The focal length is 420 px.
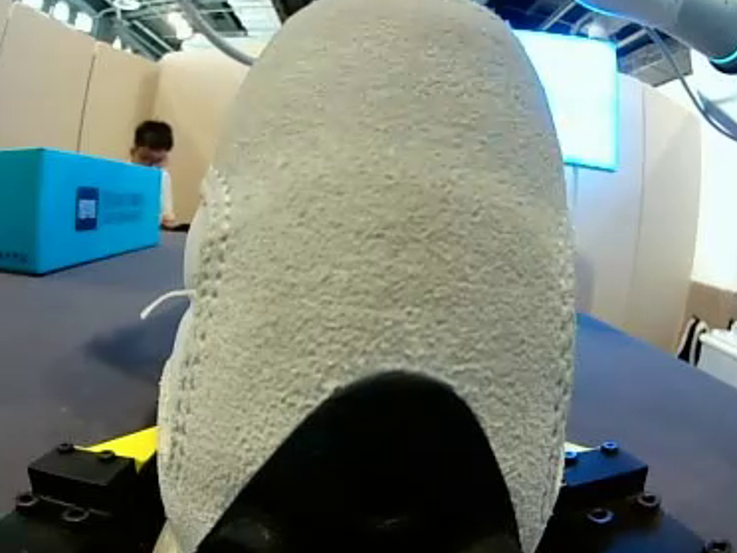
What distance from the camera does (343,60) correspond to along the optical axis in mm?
55

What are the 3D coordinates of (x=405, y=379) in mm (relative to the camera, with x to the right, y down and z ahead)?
(5, 12, 50)

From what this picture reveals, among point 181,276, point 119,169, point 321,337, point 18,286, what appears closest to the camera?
point 321,337

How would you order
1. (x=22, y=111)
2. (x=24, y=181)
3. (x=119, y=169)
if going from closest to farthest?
(x=24, y=181), (x=119, y=169), (x=22, y=111)

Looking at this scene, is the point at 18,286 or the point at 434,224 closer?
the point at 434,224

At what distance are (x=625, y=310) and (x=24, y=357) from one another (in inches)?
110.18

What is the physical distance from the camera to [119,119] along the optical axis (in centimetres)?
223.7

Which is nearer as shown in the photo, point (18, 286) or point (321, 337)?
point (321, 337)

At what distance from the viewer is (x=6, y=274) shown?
33.7 cm

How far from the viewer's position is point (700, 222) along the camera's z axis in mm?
2443

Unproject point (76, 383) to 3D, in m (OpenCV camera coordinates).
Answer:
(-0.144, 0.054, 0.166)

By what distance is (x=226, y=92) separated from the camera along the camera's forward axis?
233.5cm

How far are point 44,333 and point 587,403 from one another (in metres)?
0.347

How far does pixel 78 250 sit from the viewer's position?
0.430 m

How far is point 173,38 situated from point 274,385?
6.460m

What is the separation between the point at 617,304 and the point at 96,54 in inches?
141.57

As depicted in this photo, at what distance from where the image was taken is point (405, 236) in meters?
0.052

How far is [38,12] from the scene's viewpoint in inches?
53.06

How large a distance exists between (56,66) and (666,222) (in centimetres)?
390.6

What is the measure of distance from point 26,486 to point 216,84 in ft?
8.927

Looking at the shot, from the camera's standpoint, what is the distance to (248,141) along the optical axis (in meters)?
0.057

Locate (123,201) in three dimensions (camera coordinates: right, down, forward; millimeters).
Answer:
(-365, -112, 544)

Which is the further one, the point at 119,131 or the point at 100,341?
the point at 119,131
